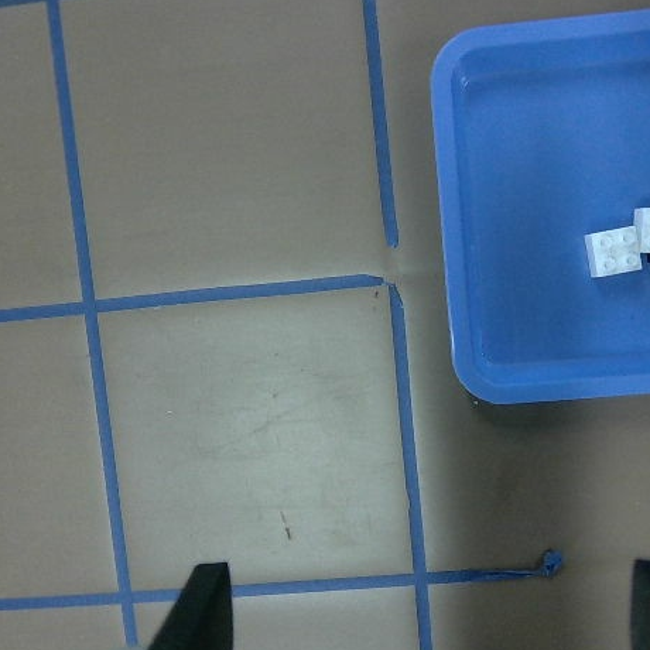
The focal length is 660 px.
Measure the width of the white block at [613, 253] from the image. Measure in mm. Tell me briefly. For the white block at [613, 253], the width is 35 mm.
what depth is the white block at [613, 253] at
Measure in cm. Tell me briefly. The camera is separated from the white block at [613, 253] by 47.1 cm.
